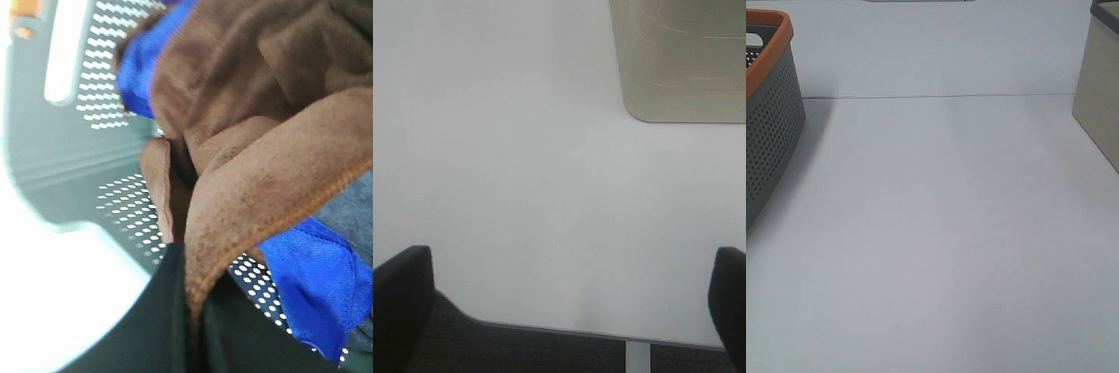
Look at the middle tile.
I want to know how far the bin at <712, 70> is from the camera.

34.1 centimeters.

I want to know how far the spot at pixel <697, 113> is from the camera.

40.3 centimeters.

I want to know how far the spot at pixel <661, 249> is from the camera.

35.3 centimeters.

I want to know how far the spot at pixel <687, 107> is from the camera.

39.5 centimeters.

